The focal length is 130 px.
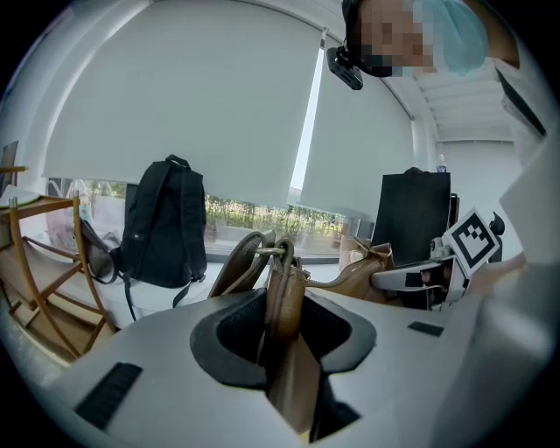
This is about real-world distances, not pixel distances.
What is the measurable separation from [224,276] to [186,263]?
1.501 feet

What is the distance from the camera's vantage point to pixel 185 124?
0.447 meters

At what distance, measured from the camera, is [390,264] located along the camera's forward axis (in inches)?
7.31

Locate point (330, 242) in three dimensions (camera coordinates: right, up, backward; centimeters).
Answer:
(50.2, -20.8, -130.7)

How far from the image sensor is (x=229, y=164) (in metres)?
0.583

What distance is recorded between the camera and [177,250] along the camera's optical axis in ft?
1.339

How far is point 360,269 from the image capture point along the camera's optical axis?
0.179m

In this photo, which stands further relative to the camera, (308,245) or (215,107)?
(308,245)

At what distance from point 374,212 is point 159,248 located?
4.636 ft

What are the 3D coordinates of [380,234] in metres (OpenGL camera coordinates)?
(0.531, -0.061, -0.614)

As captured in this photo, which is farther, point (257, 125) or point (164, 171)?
point (257, 125)

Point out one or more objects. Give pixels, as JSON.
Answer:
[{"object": "brown leather", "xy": [287, 349]}, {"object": "strap ring", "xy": [272, 254]}]

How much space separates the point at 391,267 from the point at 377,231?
0.558 meters

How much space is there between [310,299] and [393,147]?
171.5cm

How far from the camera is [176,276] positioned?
1.278ft

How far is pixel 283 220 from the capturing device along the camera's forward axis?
113.5 centimetres

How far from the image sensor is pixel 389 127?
97.4 cm

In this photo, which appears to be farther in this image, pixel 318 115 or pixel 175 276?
pixel 318 115
